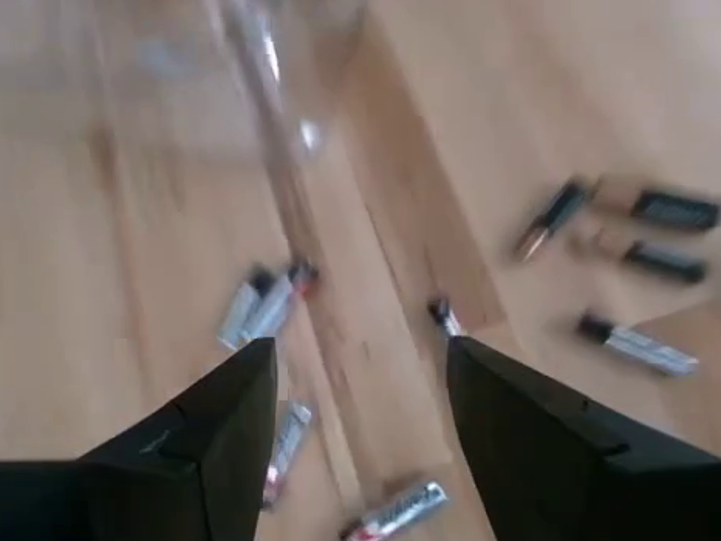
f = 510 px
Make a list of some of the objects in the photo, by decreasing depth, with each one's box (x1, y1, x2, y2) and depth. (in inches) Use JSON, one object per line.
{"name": "silver battery", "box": [427, 297, 466, 339], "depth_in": 9.2}
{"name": "black and copper battery", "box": [515, 176, 589, 261], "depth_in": 8.8}
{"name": "black and copper battery", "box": [588, 229, 707, 284], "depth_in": 8.4}
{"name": "silver battery", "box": [603, 326, 699, 376], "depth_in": 8.3}

